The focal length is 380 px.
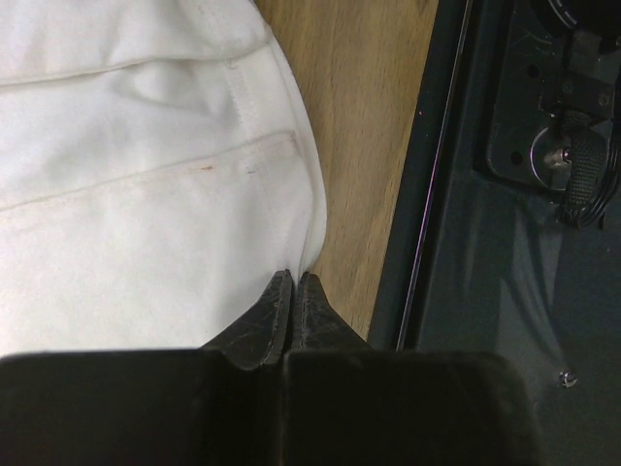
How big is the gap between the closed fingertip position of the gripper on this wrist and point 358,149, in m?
0.061

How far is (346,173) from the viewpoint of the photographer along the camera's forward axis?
0.528 feet

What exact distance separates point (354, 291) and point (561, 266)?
0.103 m

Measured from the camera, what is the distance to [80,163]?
0.450 ft

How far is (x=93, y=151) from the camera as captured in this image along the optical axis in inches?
5.43

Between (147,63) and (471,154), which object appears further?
(471,154)

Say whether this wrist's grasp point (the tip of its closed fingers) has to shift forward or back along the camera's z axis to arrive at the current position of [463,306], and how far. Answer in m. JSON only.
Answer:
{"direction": "forward", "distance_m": 0.020}

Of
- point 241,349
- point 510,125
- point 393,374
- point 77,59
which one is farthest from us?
point 510,125

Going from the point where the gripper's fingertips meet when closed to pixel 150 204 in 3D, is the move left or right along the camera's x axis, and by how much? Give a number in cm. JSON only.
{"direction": "left", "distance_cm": 5.5}

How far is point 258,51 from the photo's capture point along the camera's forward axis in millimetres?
148

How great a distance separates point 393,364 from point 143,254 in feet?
0.427

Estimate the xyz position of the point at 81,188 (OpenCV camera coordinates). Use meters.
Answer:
(-0.085, -0.018, 0.138)

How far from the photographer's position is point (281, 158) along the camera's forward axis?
0.491 ft

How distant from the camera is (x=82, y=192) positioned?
0.453ft

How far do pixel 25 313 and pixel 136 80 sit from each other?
9.5cm

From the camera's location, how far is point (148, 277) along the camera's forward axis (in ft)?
0.469

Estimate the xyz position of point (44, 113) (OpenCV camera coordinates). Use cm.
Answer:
(-9.7, -4.5, 13.5)

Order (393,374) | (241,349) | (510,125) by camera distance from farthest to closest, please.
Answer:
(510,125), (241,349), (393,374)

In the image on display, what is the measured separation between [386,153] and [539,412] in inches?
5.55

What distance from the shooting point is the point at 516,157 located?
170 mm

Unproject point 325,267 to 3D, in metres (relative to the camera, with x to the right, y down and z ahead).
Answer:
(0.005, 0.012, 0.159)

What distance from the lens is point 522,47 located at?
17.0cm

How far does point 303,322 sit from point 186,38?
4.58 inches

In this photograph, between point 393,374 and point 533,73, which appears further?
point 533,73

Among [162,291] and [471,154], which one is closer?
[162,291]

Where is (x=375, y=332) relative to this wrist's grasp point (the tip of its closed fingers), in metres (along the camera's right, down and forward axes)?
(0.032, 0.024, 0.014)
